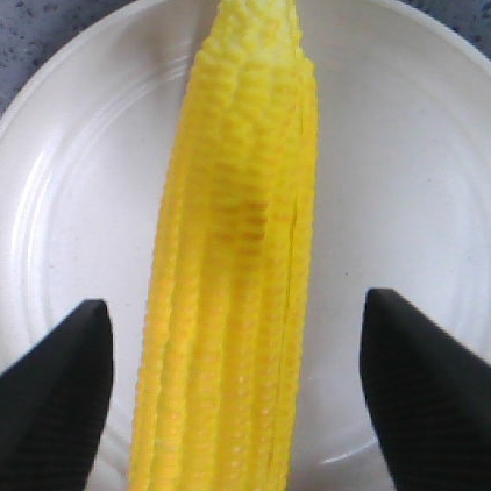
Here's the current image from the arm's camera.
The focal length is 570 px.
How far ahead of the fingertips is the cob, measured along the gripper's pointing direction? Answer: 2 centimetres.
